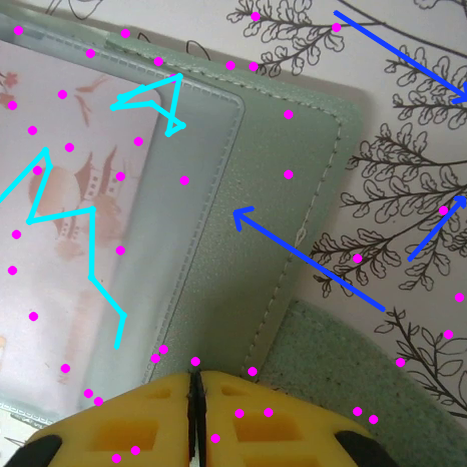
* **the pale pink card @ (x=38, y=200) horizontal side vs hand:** left
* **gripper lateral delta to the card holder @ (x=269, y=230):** right by 16 millimeters
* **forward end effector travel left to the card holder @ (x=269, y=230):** 9 millimeters
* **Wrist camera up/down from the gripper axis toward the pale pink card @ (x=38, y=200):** up
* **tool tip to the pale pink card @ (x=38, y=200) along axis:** 21 millimeters
